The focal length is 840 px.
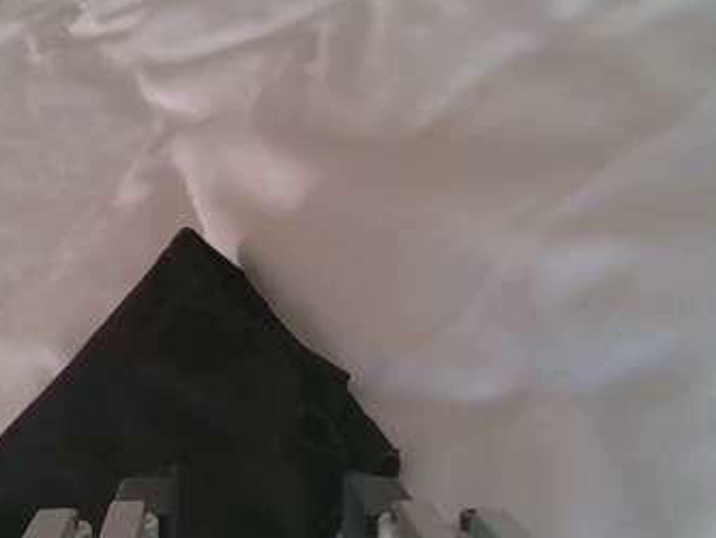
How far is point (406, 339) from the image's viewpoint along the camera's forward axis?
0.893 feet

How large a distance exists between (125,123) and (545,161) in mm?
323

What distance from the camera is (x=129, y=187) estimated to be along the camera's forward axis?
1.540 feet

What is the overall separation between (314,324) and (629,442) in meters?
0.121

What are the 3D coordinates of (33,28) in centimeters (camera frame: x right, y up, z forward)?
(-29.7, 22.2, 74.4)

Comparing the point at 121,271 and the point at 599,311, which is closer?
the point at 599,311

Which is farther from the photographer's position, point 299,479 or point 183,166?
point 183,166

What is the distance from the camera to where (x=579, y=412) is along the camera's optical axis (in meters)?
0.225

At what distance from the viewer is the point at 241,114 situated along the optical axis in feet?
1.404

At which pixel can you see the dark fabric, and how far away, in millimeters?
(166, 408), 300 millimeters

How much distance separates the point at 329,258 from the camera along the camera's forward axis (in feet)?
1.037

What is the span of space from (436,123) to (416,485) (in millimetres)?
146

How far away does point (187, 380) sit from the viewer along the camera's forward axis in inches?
11.86

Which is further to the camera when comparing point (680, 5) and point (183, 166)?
point (183, 166)

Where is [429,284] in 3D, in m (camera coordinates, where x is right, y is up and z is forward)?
(0.022, -0.005, 0.281)

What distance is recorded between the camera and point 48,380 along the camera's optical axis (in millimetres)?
375

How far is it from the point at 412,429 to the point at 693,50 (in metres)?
0.145

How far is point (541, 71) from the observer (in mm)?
311
